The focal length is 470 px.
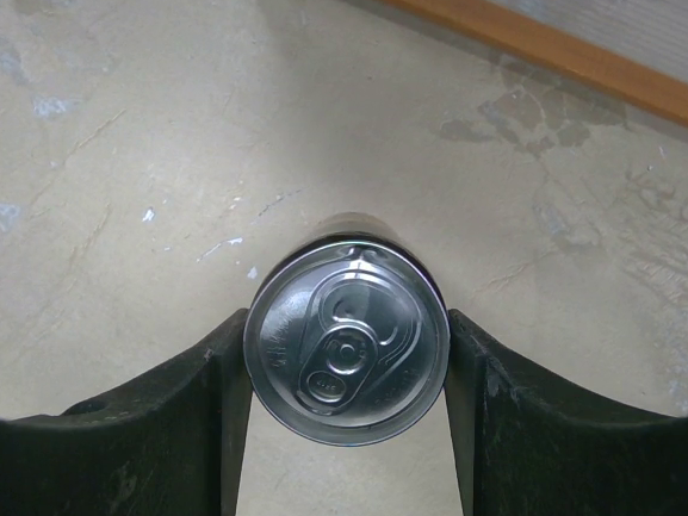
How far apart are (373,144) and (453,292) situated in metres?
0.10

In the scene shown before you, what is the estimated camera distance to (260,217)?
283mm

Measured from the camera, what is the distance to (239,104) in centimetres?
28.4

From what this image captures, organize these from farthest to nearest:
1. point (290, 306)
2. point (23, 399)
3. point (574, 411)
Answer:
point (23, 399), point (290, 306), point (574, 411)

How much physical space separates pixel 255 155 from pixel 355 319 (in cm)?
19.2

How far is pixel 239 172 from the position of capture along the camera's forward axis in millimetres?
284

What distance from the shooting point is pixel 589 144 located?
0.934 ft

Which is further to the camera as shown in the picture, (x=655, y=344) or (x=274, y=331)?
(x=655, y=344)

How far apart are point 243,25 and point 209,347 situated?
0.788 ft

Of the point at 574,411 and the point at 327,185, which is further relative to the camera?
the point at 327,185

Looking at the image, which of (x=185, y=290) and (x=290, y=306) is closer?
(x=290, y=306)

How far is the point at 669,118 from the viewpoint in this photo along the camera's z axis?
0.27 meters

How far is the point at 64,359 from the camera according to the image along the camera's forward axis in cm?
28.2

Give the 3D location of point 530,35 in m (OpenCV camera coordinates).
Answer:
(0.105, -0.126, 0.264)

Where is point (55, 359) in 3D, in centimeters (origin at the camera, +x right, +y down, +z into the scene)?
(-17.4, 6.1, 28.2)

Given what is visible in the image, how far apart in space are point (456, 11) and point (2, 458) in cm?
28.5

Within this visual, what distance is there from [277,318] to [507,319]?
7.99 inches

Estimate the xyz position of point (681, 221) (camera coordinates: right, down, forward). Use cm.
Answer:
(21.0, -2.3, 28.4)

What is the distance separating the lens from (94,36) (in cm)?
28.4

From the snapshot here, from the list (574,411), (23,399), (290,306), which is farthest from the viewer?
(23,399)

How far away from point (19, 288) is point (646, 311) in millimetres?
384

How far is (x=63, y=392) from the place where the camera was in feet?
0.92

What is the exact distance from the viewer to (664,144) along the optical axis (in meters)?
0.28
